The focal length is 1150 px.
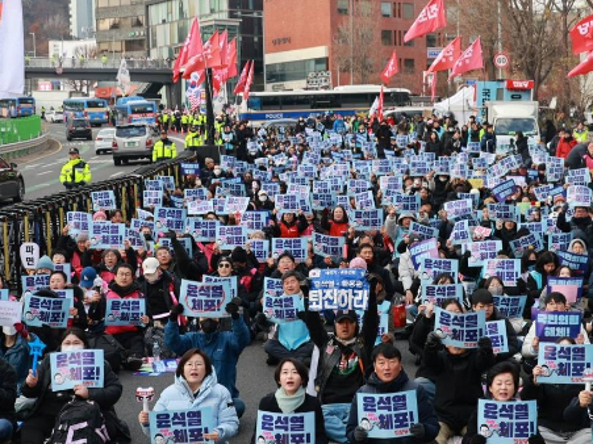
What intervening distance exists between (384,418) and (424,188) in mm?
13834

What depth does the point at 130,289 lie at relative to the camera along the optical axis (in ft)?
45.6

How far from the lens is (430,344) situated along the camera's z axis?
10400mm

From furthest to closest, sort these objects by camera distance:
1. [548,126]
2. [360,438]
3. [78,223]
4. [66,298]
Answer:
[548,126]
[78,223]
[66,298]
[360,438]

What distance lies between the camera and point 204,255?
697 inches

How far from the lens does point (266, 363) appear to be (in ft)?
46.9

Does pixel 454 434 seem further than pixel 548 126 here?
No

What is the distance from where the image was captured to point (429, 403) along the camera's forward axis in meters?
9.07

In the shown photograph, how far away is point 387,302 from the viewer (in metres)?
14.3

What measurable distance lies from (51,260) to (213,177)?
13.0 m

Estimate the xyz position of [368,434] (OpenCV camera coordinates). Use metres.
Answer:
(0.56, 1.65, 8.92)

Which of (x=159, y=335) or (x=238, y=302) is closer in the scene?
(x=238, y=302)

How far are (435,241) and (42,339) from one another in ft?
19.4

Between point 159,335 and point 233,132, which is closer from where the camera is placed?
point 159,335

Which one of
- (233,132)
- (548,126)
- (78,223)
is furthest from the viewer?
(233,132)

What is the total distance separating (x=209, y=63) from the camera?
41.4 metres

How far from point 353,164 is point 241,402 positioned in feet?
56.6

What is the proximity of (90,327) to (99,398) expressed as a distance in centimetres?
365

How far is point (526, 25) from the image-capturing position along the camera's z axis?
53.6m

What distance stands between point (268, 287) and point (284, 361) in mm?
3834

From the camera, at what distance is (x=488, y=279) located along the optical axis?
13959 millimetres

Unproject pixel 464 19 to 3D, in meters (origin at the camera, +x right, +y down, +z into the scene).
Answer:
(9.52, -11.50, 64.98)

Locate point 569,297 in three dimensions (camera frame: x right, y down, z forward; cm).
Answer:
(339, 94, 1414)
